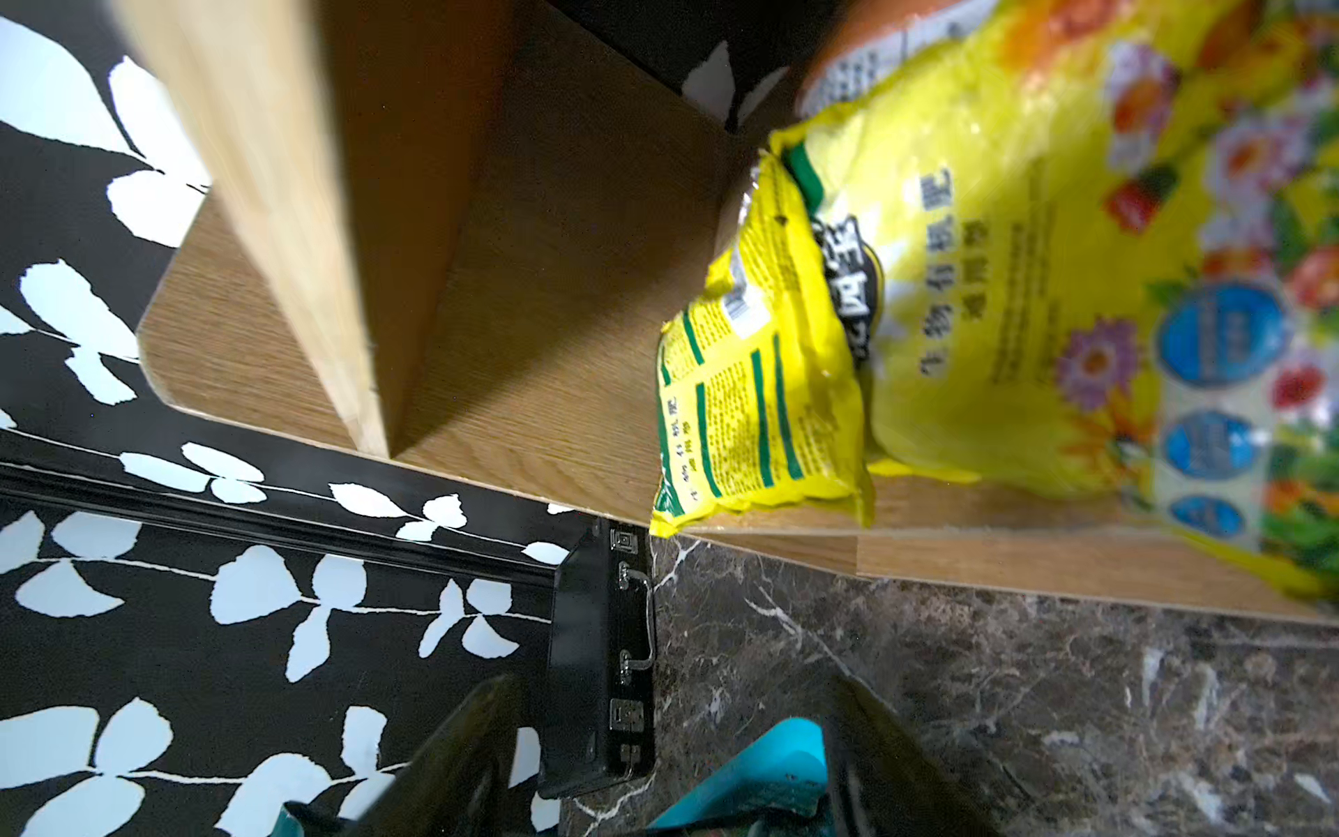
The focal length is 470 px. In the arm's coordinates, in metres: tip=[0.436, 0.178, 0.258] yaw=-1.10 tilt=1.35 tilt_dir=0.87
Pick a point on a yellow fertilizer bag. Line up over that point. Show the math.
Yellow fertilizer bag: at (1071, 199)
Spot straight below the gripper: (1187, 763)
Gap right in the image: about 0.091 m, after correcting for the viewing angle (in raw pixels, the point is left of the landing spot)
Gap up in the image: about 0.070 m
Image right, in the arm's axes = (cos(yaw), sin(yaw)) = (cos(-1.10), sin(-1.10)) = (0.454, -0.891)
Image up, in the arm's axes = (-sin(yaw), cos(yaw)) = (0.891, 0.454)
Move = gap right * image right + gap up * image up = 0.091 * (0.454, -0.891) + 0.070 * (0.891, 0.454) = (0.104, -0.049) m
New position = tip + move = (0.436, 0.178) + (0.104, -0.049) = (0.540, 0.129) m
Distance to move = sqrt(0.104^2 + (-0.049)^2) = 0.115 m
Lined up to begin with (within 0.02 m)? 0.115 >= 0.02, so no
